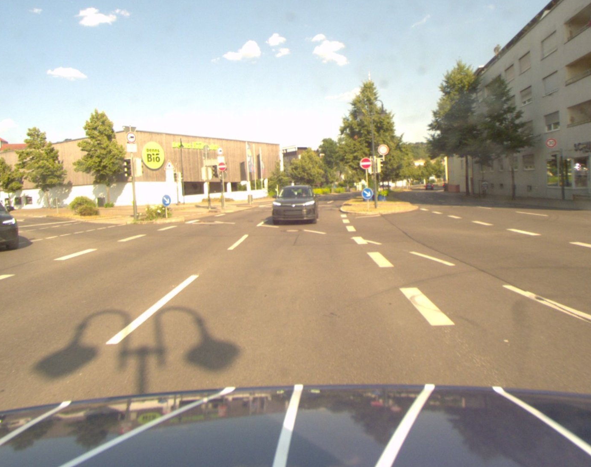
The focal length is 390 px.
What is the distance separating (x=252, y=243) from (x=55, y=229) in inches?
482

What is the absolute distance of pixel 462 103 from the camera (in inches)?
1676

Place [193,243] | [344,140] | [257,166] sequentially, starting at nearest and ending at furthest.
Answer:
[193,243]
[344,140]
[257,166]

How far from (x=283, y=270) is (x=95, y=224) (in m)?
15.8

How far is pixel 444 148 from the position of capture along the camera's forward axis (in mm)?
43133

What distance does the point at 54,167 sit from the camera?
43.9 m

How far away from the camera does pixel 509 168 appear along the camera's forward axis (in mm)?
36634

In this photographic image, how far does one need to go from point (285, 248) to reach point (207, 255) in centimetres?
210

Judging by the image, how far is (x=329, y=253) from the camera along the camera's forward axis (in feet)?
31.6

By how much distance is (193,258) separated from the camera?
31.8 ft

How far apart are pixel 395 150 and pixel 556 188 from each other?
14.2 metres

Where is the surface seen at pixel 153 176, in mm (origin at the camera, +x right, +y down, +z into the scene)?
(-15929, -6506, 42931)

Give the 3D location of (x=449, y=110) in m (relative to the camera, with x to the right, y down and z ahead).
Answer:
(16.39, -13.10, 40.02)

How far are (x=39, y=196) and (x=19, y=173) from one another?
9.10 m

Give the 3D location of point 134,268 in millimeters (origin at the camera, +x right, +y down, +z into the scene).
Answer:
(-3558, 741, 8692)

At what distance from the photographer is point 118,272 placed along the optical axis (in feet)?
27.3

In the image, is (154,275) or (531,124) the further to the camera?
(531,124)

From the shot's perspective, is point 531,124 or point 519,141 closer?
point 519,141

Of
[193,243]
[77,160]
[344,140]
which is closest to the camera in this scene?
[193,243]

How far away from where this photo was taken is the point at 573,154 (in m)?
24.6

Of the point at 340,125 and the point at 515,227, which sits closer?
the point at 515,227

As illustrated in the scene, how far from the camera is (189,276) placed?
25.5 feet

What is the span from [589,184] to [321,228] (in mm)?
20361
